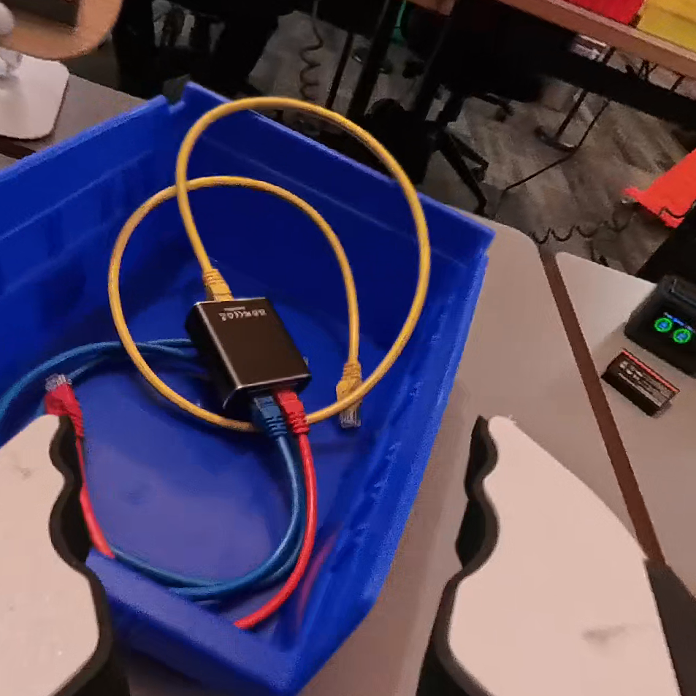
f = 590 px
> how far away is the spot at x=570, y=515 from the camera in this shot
9.6cm
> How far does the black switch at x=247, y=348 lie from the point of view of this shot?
31.9cm
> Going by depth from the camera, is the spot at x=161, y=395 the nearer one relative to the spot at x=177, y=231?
yes
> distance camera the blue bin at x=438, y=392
25.3cm
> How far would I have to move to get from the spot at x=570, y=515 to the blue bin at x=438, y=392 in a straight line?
15.7cm
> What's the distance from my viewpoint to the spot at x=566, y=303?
60.6cm
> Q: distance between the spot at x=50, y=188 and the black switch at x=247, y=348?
12.3cm
